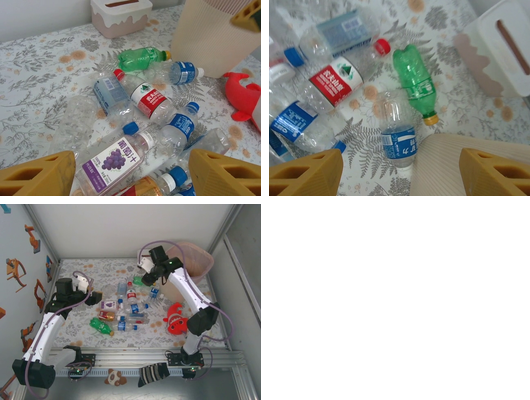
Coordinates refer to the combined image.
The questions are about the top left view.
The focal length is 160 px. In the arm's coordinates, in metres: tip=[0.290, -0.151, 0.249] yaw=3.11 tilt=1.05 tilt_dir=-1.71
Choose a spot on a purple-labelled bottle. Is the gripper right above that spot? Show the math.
Purple-labelled bottle: pixel (112, 162)
Spot straight below the gripper: (109, 189)
Gap right in the image ≈ 0.003 m
Gap up in the image ≈ 0.042 m
Image right, in the arm's axes = (cos(yaw), sin(yaw)) = (cos(3.11), sin(3.11)) = (-1.000, 0.032)
Image up, in the arm's axes = (-sin(yaw), cos(yaw)) = (-0.032, -1.000)
Move = gap right × image right + gap up × image up = 0.003 × (-1.000, 0.032) + 0.042 × (-0.032, -1.000) = (-0.004, -0.042) m
New position = tip + move = (0.290, -0.151) + (-0.004, -0.042) = (0.286, -0.193) m
Length of the move = √((-0.004)² + (-0.042)²) = 0.042 m
Lined up (within 0.02 m)? 0.042 ≥ 0.02, so no
